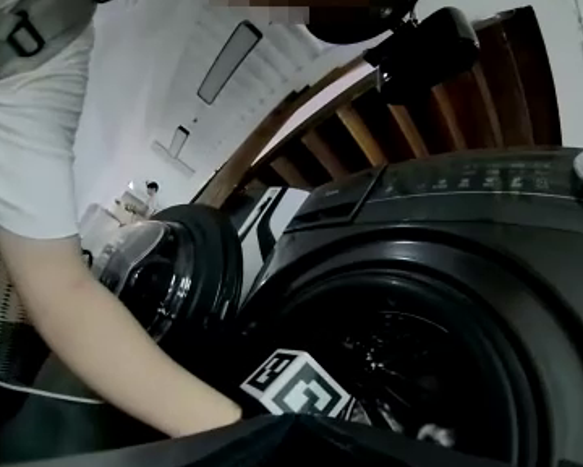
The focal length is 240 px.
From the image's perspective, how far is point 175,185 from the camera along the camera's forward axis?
5317 mm

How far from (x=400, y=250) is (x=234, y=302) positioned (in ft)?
0.94

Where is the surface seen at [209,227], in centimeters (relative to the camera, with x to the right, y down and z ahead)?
(-16.4, -1.5, 49.2)

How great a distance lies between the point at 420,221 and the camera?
25.2 cm

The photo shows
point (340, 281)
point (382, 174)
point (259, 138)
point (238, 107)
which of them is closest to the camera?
point (340, 281)

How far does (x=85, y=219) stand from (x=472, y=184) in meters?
4.82

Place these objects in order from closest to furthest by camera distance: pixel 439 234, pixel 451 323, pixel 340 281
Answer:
pixel 451 323
pixel 439 234
pixel 340 281

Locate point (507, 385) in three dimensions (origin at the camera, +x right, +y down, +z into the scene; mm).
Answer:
(154, 96, 113)

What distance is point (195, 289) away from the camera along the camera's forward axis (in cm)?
40.9

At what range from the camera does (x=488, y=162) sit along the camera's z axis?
23.9 centimetres

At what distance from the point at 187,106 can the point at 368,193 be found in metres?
3.95

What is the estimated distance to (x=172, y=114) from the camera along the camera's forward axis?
148.51 inches

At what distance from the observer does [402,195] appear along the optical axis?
0.988 feet

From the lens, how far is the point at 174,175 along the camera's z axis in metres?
5.22

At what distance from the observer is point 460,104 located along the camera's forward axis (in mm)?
1356

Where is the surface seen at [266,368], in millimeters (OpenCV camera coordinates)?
(-29, 145, 237)

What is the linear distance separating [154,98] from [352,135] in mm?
3011

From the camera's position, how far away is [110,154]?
10.376 feet

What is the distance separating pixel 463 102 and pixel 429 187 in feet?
5.26

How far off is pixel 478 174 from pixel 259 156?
5.884ft

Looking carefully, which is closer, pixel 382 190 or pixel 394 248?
pixel 394 248

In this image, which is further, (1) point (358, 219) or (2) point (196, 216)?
(2) point (196, 216)

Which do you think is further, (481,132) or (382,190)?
(481,132)
